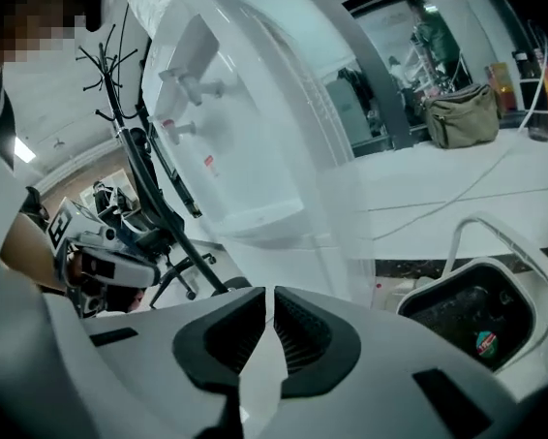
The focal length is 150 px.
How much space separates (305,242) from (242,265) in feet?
0.771

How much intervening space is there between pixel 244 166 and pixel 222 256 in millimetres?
1204

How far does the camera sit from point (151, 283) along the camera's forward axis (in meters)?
0.131

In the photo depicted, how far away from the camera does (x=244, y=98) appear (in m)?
0.149

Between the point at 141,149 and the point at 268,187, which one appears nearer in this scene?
the point at 268,187

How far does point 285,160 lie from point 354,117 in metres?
1.039

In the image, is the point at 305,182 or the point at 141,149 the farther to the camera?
the point at 141,149

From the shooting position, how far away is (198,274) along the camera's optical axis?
1.125 meters

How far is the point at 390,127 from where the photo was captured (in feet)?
1.382

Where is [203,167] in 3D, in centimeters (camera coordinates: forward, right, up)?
(27.9, -14.7, 11.0)

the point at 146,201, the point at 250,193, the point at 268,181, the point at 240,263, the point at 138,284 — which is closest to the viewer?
the point at 138,284

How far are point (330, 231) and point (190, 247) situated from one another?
63.9 centimetres

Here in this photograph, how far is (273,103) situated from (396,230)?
46.0 centimetres

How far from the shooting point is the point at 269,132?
15.9cm

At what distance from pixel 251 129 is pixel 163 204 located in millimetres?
581

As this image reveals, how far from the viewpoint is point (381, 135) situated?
1.599 feet

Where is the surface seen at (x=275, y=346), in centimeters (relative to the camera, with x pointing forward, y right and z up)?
(42.3, 0.9, -44.6)

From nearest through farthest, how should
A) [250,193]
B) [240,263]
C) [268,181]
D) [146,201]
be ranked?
1. [268,181]
2. [250,193]
3. [240,263]
4. [146,201]

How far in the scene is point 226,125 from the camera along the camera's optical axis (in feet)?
0.629

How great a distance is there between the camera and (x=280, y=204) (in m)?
0.212

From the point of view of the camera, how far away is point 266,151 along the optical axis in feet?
0.586

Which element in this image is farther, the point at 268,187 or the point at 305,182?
the point at 268,187

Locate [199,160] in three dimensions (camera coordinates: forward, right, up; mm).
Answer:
(272, -155, 124)
